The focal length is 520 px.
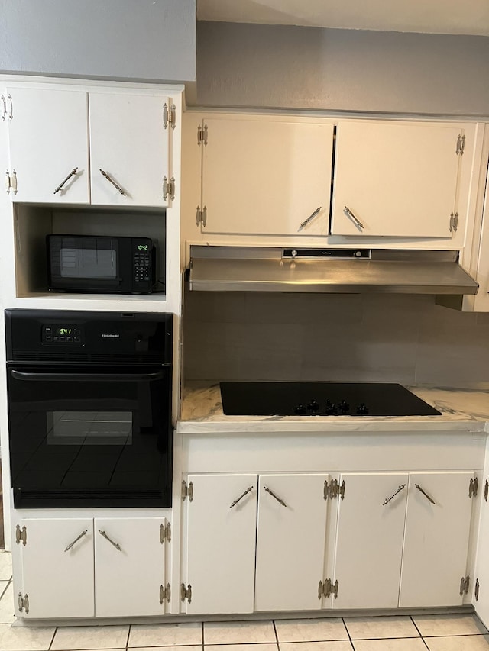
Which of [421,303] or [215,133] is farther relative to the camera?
[421,303]

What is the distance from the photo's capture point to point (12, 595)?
221 cm

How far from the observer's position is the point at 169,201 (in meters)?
1.85

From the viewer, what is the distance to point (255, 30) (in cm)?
203

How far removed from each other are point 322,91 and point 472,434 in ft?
4.92

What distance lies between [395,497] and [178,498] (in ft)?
2.81

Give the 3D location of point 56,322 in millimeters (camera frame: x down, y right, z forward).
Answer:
(-11, -673, 1844)

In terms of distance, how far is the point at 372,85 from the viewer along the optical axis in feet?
6.84

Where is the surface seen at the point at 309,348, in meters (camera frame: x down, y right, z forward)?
(0.11, 0.32, 2.54)

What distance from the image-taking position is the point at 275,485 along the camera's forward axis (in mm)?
2006

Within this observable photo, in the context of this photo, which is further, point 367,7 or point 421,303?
point 421,303

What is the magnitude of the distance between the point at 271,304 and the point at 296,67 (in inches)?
40.7

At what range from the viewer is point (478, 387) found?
2596 mm

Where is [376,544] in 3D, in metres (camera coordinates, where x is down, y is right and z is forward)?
(0.88, 0.53, 2.07)

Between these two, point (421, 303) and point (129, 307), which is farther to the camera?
point (421, 303)

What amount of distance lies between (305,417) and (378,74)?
1.41 metres

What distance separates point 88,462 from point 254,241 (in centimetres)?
107

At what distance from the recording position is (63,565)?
1.97 m

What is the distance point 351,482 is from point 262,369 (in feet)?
2.39

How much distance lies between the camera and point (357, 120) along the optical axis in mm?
2072

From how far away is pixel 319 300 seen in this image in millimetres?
2514
